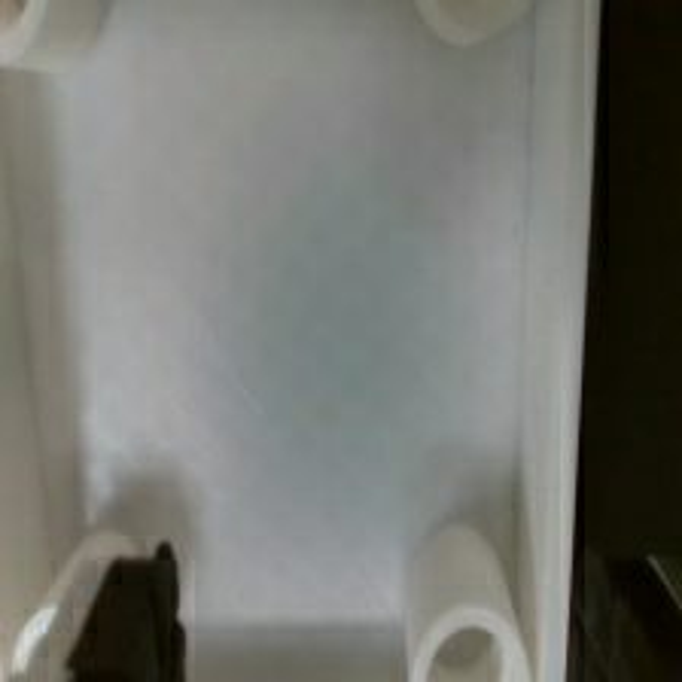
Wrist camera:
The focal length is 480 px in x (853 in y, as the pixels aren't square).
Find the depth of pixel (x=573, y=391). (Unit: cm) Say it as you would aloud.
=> thirteen centimetres
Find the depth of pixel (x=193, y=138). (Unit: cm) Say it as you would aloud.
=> fourteen centimetres
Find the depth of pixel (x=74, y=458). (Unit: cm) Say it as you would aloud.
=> fifteen centimetres
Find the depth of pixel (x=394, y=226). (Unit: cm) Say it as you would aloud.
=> fourteen centimetres
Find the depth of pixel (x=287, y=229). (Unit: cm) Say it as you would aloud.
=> fourteen centimetres
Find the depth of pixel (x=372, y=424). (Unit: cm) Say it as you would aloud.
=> fifteen centimetres
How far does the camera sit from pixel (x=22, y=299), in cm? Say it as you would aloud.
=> fourteen centimetres
